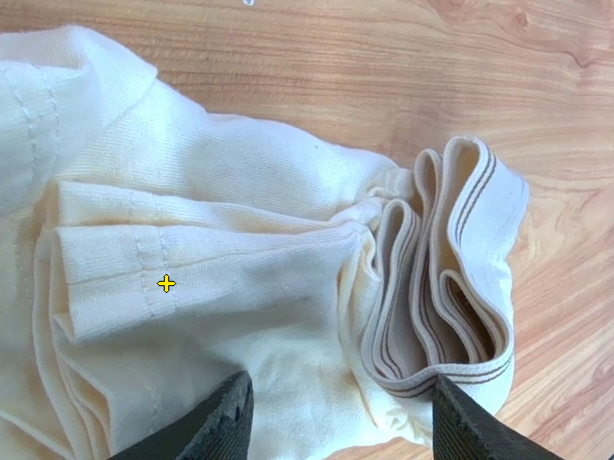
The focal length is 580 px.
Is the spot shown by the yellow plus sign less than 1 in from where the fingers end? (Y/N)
N.

